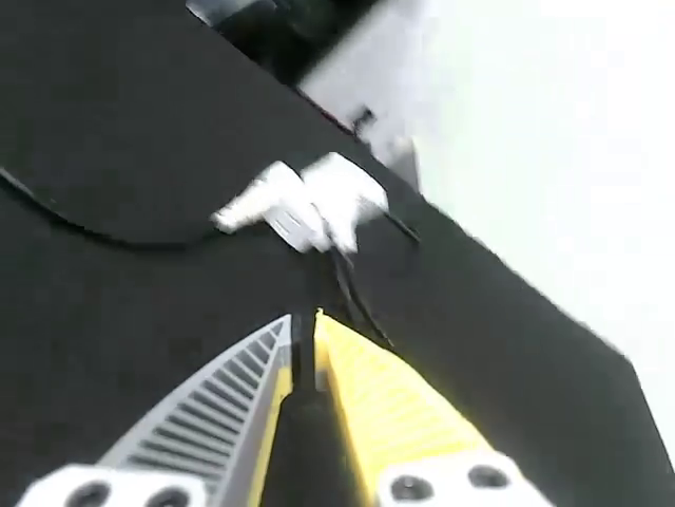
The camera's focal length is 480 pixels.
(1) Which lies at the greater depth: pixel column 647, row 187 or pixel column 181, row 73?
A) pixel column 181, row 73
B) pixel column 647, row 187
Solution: B) pixel column 647, row 187
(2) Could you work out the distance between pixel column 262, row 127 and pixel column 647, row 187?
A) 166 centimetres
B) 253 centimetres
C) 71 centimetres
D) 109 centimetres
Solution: C) 71 centimetres
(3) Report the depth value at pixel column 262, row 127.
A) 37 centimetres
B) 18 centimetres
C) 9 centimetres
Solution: A) 37 centimetres
